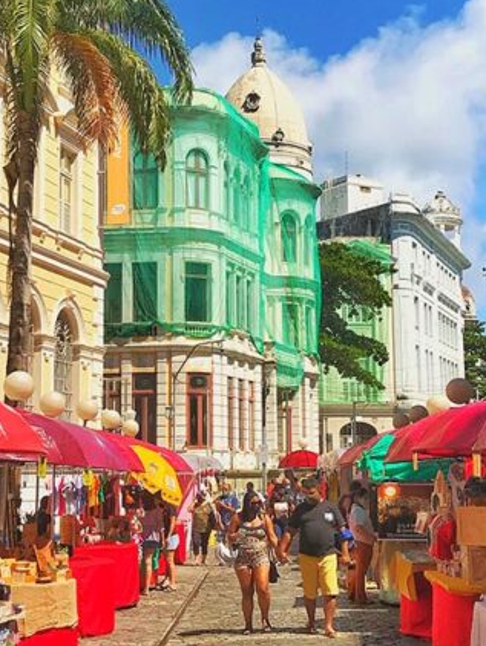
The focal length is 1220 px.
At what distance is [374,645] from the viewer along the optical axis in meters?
13.9

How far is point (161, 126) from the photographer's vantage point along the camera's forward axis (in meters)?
20.2

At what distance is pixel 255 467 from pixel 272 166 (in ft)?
51.3

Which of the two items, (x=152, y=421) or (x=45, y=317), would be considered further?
(x=152, y=421)

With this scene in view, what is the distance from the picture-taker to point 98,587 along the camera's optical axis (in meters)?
14.7

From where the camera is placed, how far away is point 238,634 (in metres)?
15.0

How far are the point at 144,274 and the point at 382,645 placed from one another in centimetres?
3384

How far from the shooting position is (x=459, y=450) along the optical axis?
1243cm

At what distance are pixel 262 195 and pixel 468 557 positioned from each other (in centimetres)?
4395

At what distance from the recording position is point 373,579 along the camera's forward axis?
22213mm

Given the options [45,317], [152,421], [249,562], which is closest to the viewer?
[249,562]

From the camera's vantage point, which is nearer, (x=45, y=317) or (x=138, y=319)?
(x=45, y=317)

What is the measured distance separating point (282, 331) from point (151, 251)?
422 inches

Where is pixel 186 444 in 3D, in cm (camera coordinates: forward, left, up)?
(4545, 212, -453)

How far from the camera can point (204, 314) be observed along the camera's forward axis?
153 ft

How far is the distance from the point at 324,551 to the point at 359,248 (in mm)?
57061

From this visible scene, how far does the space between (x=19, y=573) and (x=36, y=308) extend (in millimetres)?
17013

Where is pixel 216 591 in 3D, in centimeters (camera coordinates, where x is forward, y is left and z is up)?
(2201, 47, -484)

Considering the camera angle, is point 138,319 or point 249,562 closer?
point 249,562

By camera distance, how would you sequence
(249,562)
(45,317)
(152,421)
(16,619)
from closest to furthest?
(16,619) → (249,562) → (45,317) → (152,421)

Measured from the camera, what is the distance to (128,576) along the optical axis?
1867cm

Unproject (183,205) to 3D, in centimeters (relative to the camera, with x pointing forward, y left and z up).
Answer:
(4714, 232, 454)

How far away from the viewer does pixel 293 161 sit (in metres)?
61.2
